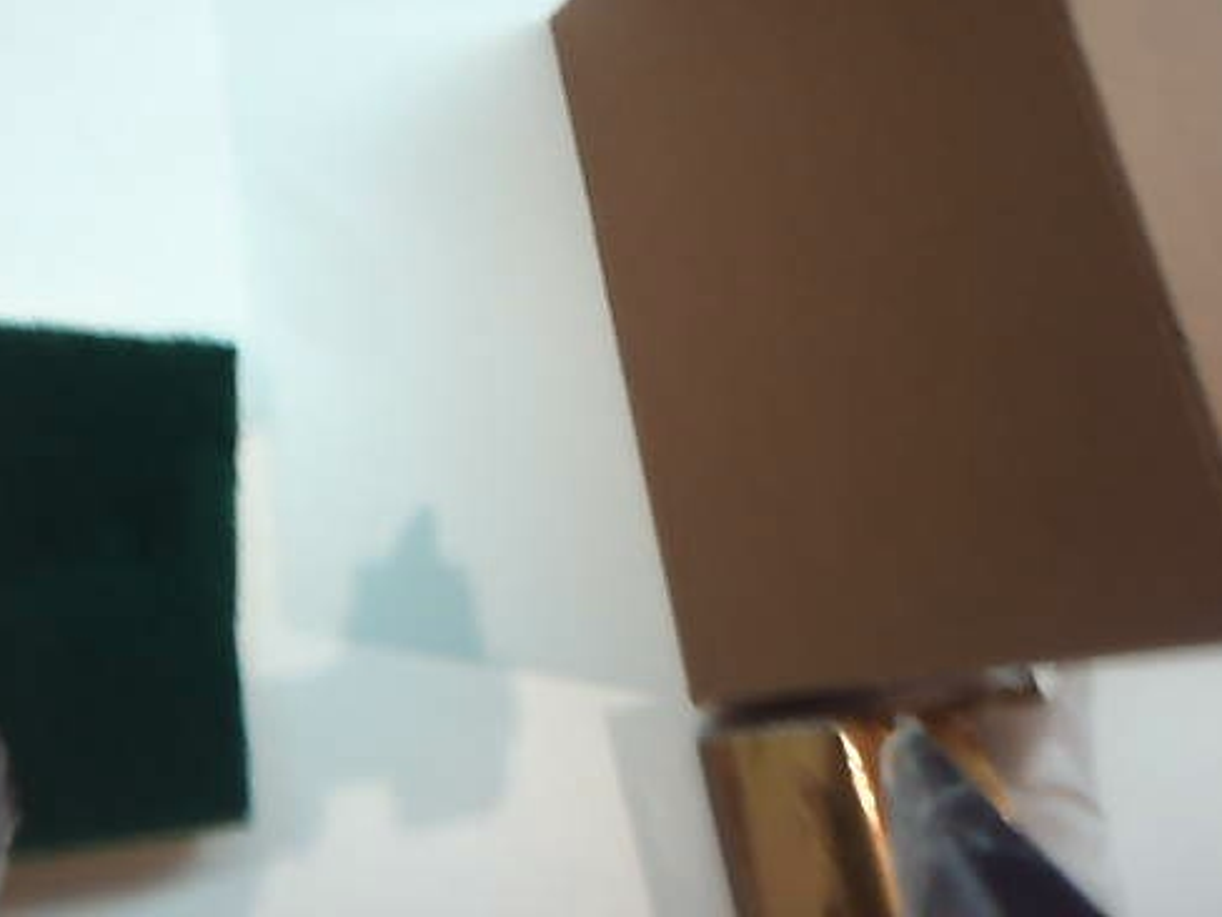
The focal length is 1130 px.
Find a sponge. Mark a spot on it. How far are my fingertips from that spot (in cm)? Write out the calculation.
Where the fingertips would meet: pixel (446, 774), depth ≈ 9.5 cm
Sponge: pixel (63, 567), depth ≈ 23.3 cm
Ahead = object depth - fingertip depth = 23.3 - 9.5 = 13.8 cm
Right of the fingertips ≈ -9.1 cm
Down from the fingertips ≈ 1.3 cm
Distance = √(ahead² + right² + down²) = √(13.8² + (-9.1)² + 1.3²) = 16.6 cm
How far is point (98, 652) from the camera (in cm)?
23.1
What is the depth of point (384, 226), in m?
0.34
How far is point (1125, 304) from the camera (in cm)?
23.1
